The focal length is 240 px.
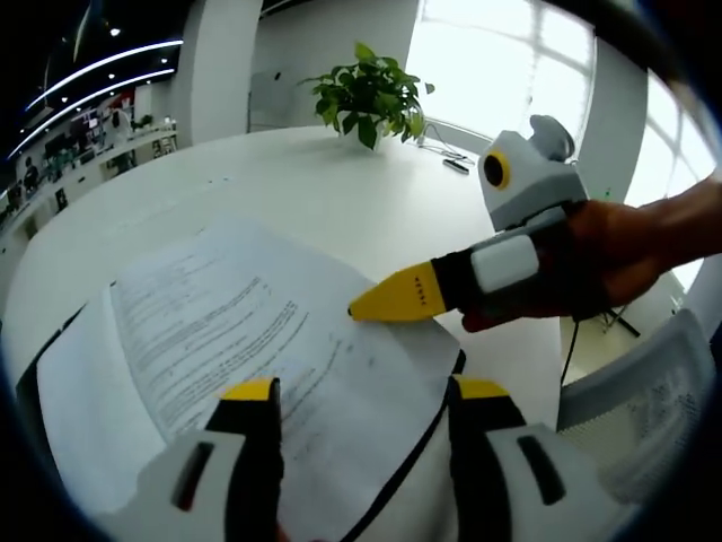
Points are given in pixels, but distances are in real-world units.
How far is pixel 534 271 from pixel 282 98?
10.907 ft

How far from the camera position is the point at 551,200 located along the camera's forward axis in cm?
10.8

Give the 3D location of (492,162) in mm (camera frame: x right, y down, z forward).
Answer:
(93, -79, 140)

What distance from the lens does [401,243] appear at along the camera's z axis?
293 mm

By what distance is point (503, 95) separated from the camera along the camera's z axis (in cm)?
140.9

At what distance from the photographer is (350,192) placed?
0.40 meters

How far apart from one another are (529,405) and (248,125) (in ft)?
12.60

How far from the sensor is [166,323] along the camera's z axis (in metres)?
0.14

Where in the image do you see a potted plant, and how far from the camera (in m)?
(367, 97), 0.553 m

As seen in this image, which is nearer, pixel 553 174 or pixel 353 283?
pixel 553 174

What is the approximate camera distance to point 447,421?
0.13 m

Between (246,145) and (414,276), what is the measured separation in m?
0.82

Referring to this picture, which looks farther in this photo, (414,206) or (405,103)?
(405,103)

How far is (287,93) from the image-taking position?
88.68 inches

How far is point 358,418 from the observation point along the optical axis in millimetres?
119

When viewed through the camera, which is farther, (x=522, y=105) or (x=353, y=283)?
(x=522, y=105)

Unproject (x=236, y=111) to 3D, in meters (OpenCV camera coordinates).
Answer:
(-1.471, -1.851, 1.989)

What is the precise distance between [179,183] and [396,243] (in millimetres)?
469
